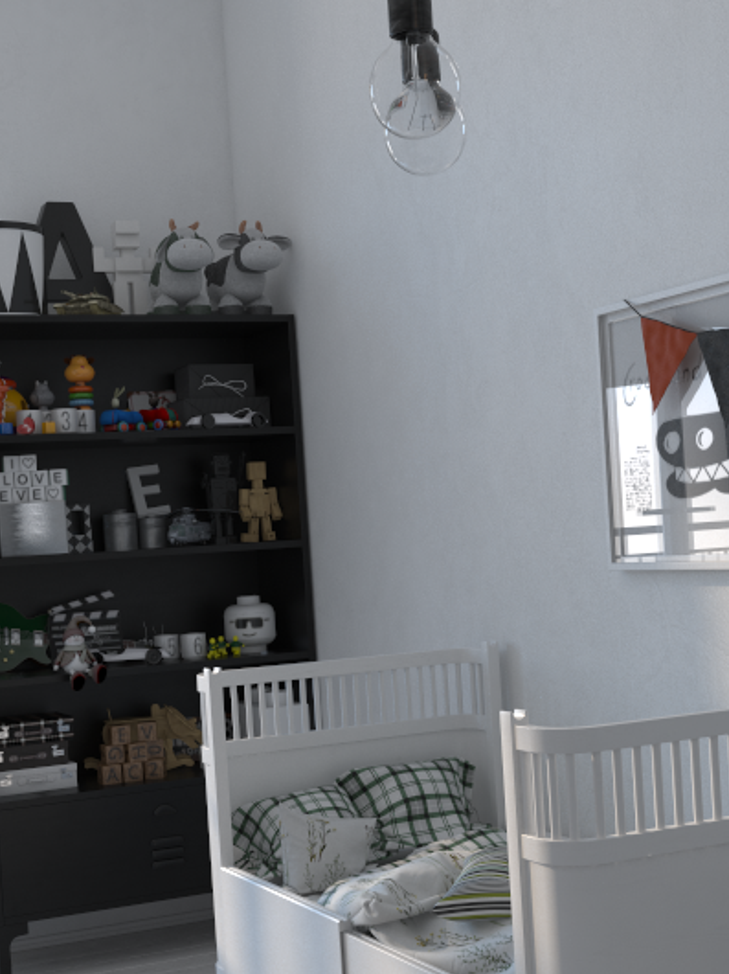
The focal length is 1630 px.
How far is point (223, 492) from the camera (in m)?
4.470
